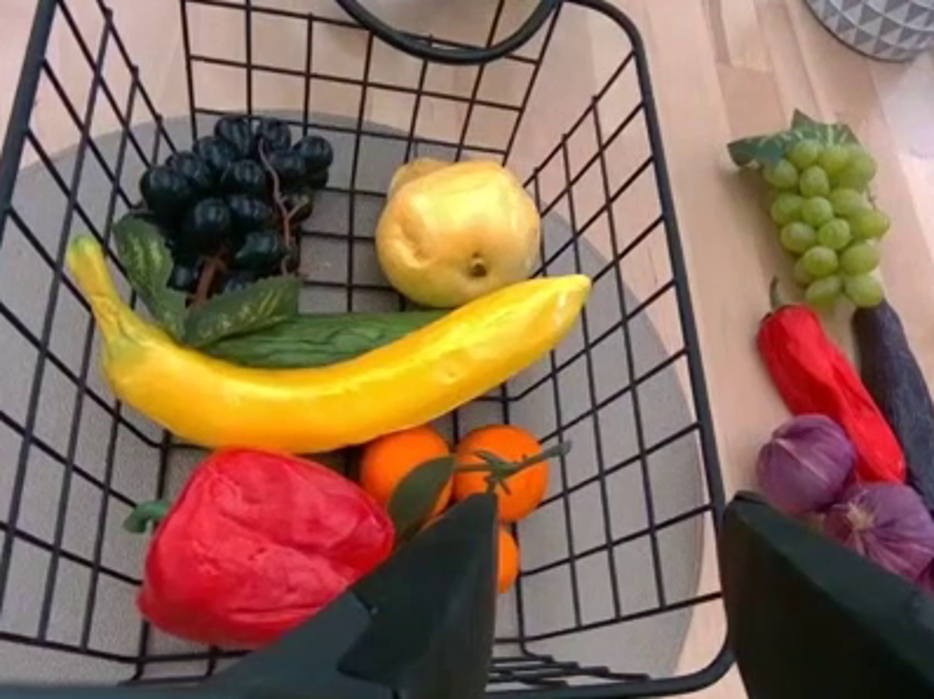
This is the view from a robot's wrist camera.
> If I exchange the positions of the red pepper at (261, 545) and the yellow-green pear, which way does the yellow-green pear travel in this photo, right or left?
left
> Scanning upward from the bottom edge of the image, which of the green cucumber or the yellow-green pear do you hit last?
the yellow-green pear
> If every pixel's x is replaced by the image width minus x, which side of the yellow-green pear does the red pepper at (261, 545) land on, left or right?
right
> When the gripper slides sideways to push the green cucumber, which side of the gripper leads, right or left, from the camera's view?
left
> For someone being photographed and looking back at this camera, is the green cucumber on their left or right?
right
